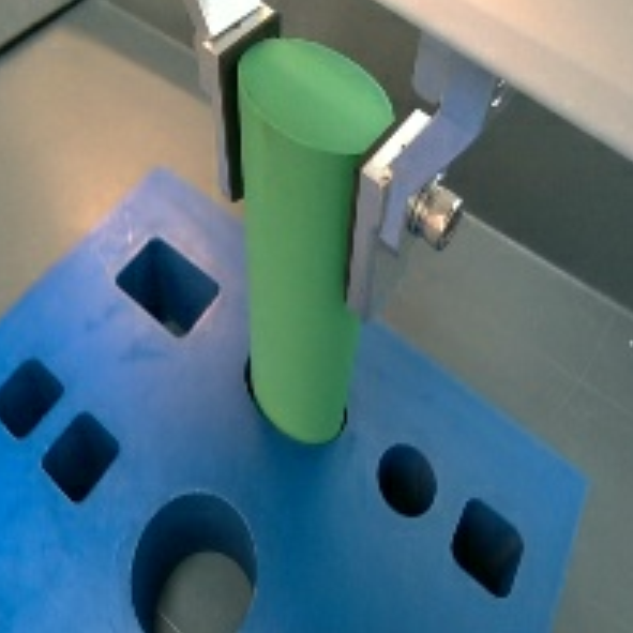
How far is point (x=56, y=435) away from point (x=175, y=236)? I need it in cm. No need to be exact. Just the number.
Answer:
9
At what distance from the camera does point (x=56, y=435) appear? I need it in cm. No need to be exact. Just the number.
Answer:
18
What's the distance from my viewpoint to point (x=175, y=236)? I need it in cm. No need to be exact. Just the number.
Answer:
24
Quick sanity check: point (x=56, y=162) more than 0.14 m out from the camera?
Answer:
yes
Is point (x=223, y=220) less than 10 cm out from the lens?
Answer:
no
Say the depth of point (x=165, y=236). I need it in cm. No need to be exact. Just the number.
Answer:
24
